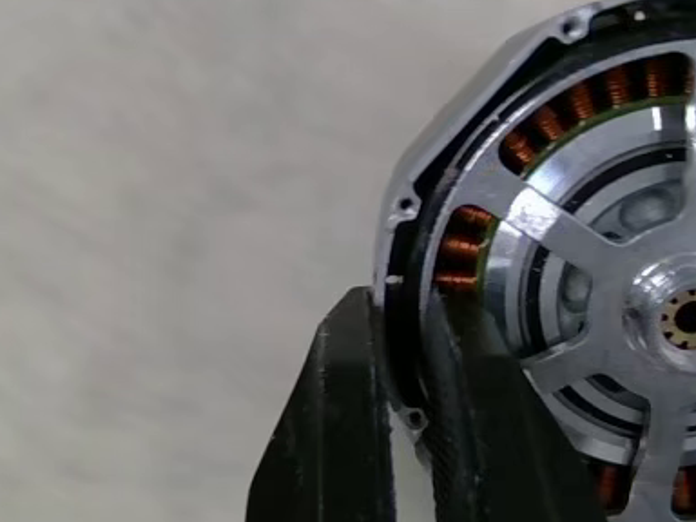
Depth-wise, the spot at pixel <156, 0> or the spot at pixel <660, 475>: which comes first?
the spot at pixel <660, 475>
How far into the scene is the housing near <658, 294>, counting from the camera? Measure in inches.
3.6 inches
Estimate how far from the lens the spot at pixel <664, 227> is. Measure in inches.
3.5 inches
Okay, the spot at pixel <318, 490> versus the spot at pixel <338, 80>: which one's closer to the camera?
the spot at pixel <318, 490>
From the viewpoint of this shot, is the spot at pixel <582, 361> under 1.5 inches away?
no
